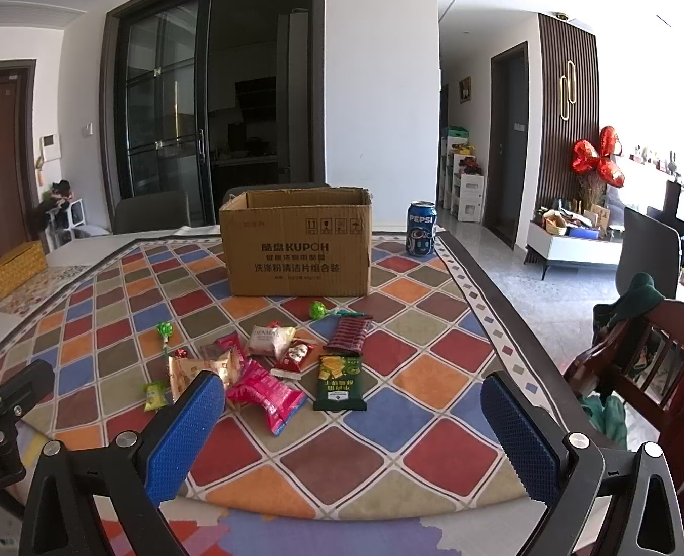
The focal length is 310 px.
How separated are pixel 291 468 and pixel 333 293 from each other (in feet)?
1.002

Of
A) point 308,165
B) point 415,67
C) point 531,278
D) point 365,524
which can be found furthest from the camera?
point 531,278

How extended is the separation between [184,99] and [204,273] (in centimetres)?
159.1

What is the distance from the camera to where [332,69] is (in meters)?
1.332

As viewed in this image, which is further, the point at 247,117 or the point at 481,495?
the point at 247,117

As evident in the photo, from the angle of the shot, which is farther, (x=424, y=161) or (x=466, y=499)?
(x=424, y=161)

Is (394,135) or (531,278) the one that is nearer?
(394,135)

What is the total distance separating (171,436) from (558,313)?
2201 mm

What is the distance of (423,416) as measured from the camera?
10.86 inches

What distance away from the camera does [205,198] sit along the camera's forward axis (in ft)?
5.756

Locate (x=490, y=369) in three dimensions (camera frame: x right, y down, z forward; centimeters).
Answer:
(17.7, 10.9, 33.2)

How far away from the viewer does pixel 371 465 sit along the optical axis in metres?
0.227

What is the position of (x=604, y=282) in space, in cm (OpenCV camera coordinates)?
(232.7, 3.2, 205.5)

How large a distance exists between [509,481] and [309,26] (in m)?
1.903

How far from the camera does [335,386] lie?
1.011ft

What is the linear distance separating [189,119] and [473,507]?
2093 mm

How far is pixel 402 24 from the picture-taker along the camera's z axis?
3.932 ft

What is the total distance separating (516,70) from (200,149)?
308.1 centimetres

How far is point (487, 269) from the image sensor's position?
2333mm

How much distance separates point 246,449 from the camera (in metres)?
0.244

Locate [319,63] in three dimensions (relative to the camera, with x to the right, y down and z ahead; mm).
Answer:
(-123, -1088, 1316)

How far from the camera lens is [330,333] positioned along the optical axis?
415mm

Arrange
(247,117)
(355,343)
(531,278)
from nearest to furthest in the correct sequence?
(355,343) < (531,278) < (247,117)
